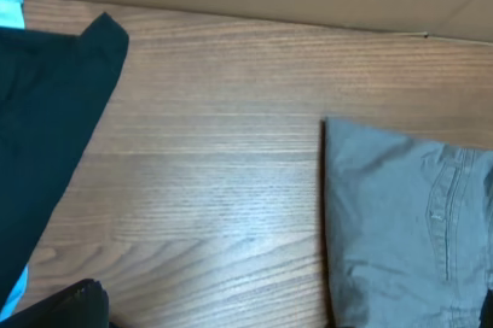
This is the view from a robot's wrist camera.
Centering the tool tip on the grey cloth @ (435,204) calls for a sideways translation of 0.161 m right.
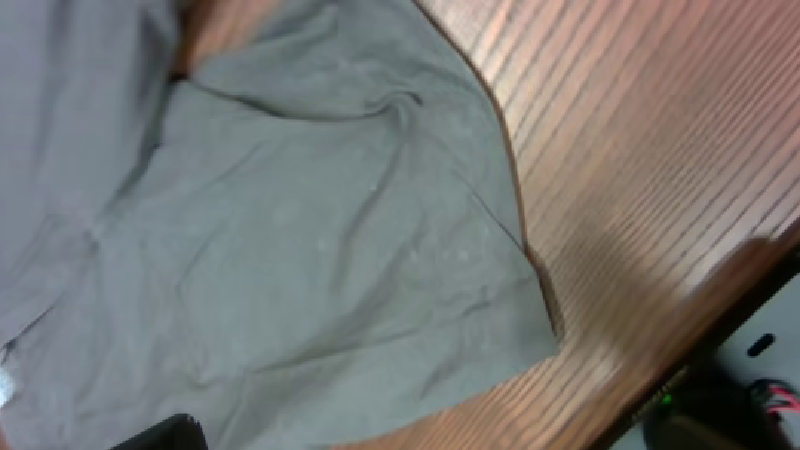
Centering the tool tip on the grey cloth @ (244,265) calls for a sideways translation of 0.132 m left.
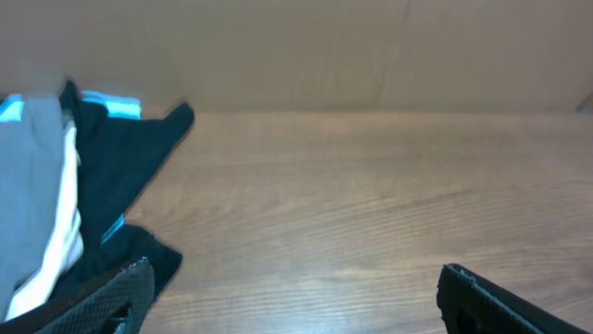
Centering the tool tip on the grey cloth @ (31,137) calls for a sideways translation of 0.332 m left.
